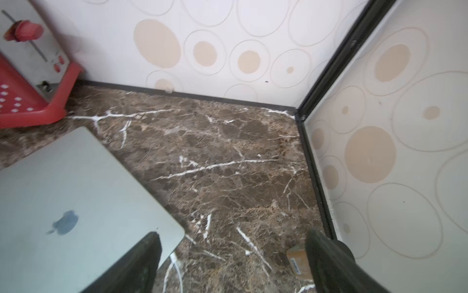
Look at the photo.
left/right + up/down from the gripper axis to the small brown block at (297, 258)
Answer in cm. Right by 10.0 centimeters; down by 17.6 centimeters.
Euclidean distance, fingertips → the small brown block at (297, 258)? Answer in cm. ~22.3 centimeters.
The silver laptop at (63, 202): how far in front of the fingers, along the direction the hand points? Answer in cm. ~13.5 centimeters.
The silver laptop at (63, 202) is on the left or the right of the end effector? Left.
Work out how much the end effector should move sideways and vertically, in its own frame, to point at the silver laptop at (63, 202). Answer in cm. Left by 28.0 centimeters; down by 10.9 centimeters.
